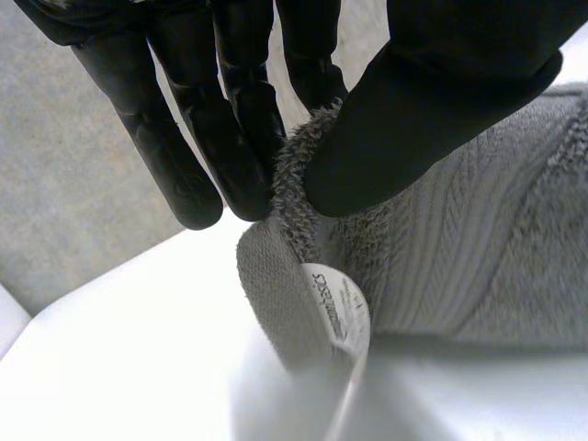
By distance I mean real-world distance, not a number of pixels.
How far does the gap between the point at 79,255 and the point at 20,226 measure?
96 millimetres

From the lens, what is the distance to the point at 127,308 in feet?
1.542

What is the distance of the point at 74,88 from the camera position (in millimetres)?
550

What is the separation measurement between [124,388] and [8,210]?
42.0cm

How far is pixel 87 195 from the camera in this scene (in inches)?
23.37

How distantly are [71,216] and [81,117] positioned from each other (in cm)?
16.3

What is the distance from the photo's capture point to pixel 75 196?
0.588 meters

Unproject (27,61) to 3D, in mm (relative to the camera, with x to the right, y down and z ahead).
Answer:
(-392, -238, 523)

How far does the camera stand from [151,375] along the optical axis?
1.055 feet

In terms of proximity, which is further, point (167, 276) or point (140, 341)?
point (167, 276)

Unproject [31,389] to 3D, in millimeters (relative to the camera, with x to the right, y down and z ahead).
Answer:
(-287, 181, 390)

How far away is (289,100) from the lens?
2.153ft

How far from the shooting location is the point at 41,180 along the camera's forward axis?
1.864 ft

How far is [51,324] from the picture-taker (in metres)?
0.524

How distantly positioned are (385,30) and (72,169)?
0.609 m

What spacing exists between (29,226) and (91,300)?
16.8 centimetres

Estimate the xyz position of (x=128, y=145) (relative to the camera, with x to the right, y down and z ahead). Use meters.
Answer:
(-0.275, -0.129, 0.593)

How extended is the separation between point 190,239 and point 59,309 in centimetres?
23.3

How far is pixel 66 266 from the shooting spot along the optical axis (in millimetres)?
611

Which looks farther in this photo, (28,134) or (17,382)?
(28,134)

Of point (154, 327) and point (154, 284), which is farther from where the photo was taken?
point (154, 284)
